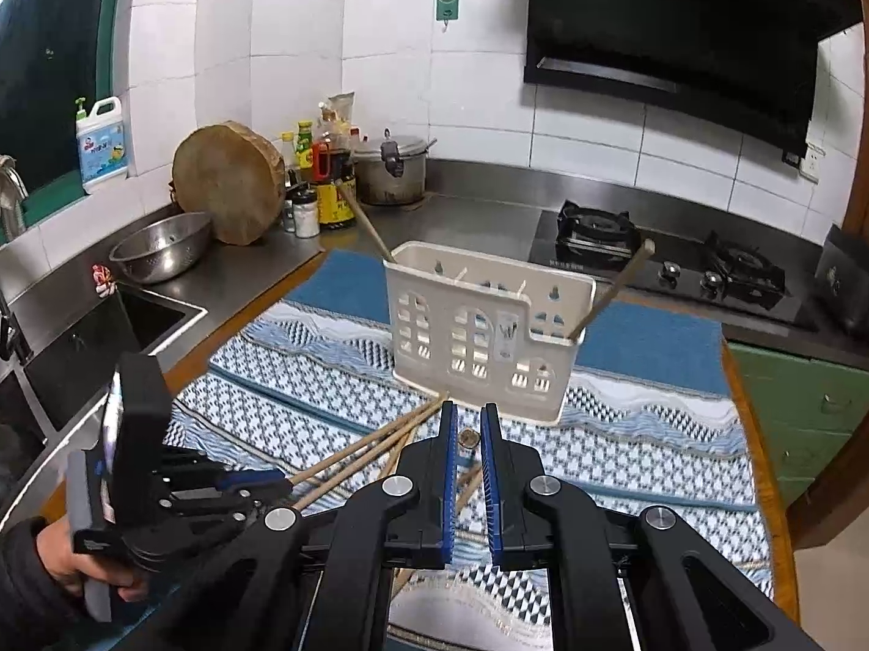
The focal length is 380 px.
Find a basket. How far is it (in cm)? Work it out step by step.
Pixel: (480, 327)
Edges: (389, 310), (576, 353)
Size in the image = sqrt((576 - 389)**2 + (353 - 310)**2) = 192 px
True size ~ 18.3 cm
Depth = focal length * true size / size in the image = 380 * 18.3 / 192 = 36.2 cm
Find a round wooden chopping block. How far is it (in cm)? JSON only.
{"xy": [228, 173], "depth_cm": 69.1}
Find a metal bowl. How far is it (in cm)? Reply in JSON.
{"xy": [167, 247], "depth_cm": 58.6}
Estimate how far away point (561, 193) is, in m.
1.06
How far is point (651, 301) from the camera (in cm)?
65.9
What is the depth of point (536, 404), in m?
0.36
